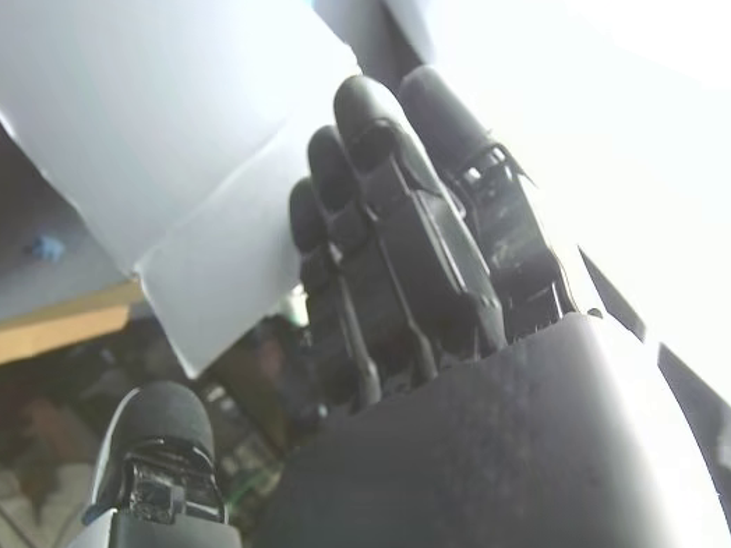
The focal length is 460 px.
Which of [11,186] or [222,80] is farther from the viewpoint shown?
[11,186]

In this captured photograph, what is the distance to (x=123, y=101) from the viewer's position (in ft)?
0.684

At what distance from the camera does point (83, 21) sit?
21.3 centimetres

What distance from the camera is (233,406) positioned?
7.462ft

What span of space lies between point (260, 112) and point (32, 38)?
11.7 centimetres

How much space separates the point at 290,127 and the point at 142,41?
0.077m

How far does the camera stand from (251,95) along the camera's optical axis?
198 mm

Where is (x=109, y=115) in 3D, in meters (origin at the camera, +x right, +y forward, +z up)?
(-0.112, 0.210, 0.070)

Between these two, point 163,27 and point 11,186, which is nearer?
point 163,27

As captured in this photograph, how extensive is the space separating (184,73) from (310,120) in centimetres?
5.9

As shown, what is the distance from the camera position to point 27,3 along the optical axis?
0.715 feet

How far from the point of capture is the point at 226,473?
2162mm

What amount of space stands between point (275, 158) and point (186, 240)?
53mm

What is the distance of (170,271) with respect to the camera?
0.670ft

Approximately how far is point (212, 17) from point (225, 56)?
18 millimetres

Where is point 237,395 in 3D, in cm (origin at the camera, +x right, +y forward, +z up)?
(-64.6, 229.6, -61.5)

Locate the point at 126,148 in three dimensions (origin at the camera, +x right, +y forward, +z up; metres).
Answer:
(-0.105, 0.208, 0.055)

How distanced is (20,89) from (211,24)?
0.098 m

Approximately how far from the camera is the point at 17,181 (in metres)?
0.357

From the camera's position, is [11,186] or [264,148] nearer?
[264,148]

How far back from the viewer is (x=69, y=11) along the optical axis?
214 millimetres
